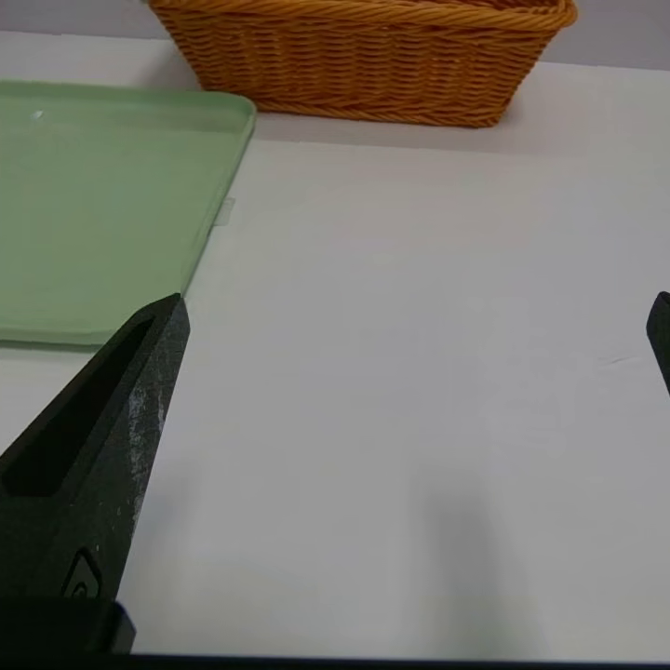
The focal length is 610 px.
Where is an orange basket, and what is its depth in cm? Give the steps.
Location: (419, 61)
Edge pixels: (190, 63), (534, 63)
Apparent size = 534 - 190 = 344 px
Real size: about 24.0 cm
Depth = focal length * real size / apparent size = 610 * 24.0 / 344 = 42.6 cm
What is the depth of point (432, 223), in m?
0.35
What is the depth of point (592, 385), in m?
0.26
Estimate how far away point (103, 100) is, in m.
0.45
